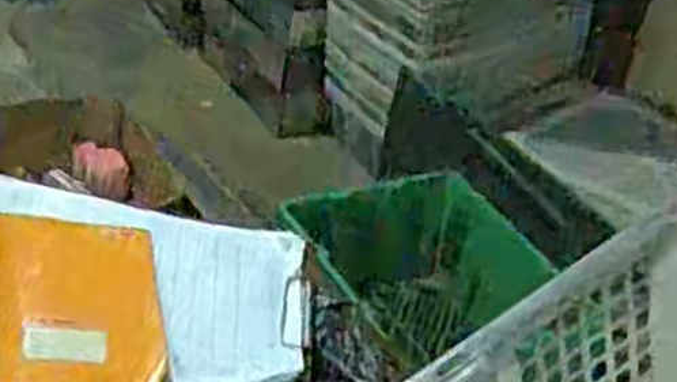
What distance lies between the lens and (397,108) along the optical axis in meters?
2.21

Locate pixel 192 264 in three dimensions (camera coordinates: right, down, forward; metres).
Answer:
(-0.135, 0.068, 0.929)

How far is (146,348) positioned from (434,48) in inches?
54.96

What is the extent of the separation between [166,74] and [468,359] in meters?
1.89

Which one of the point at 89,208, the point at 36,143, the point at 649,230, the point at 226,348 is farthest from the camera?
the point at 36,143

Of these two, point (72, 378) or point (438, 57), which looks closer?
point (72, 378)

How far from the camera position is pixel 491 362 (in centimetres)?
47.3

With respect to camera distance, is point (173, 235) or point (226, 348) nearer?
point (226, 348)

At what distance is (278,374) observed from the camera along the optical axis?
824mm

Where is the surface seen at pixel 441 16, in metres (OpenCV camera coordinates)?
(0.200, -0.346, 2.077)

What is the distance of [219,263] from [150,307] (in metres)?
0.10

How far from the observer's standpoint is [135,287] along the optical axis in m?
0.88

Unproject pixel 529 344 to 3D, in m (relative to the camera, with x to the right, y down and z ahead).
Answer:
(0.088, 0.072, 0.488)

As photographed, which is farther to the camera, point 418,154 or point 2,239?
point 418,154

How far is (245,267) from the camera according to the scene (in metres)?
0.94

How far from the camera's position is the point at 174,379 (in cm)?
79.3

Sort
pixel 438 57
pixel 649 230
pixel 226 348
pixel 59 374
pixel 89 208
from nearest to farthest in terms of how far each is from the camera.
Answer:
pixel 649 230 < pixel 59 374 < pixel 226 348 < pixel 89 208 < pixel 438 57

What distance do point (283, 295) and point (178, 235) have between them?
4.95 inches

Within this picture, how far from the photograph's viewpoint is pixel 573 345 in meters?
0.51

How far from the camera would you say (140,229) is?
0.94 m

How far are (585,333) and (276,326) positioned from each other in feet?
1.34

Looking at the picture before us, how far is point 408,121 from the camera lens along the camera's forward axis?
2.21 meters

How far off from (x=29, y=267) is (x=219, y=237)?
20.6 cm
